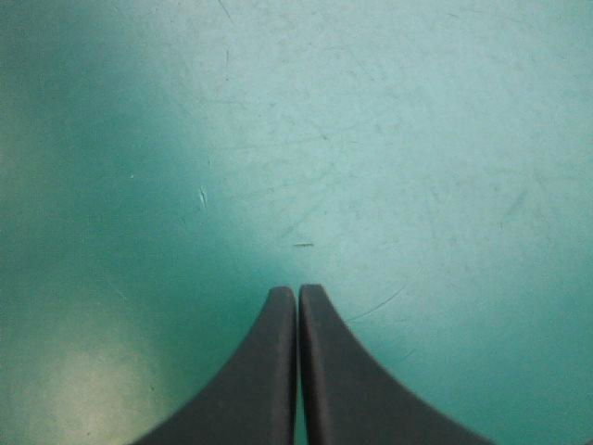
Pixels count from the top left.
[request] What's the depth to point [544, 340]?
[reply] Roughly 7.9 in
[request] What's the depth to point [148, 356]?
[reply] Roughly 7.6 in
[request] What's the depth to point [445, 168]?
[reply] Roughly 8.5 in
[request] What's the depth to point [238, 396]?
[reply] Roughly 2.8 in
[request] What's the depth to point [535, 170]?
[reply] Roughly 8.5 in
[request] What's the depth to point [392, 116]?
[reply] Roughly 8.6 in
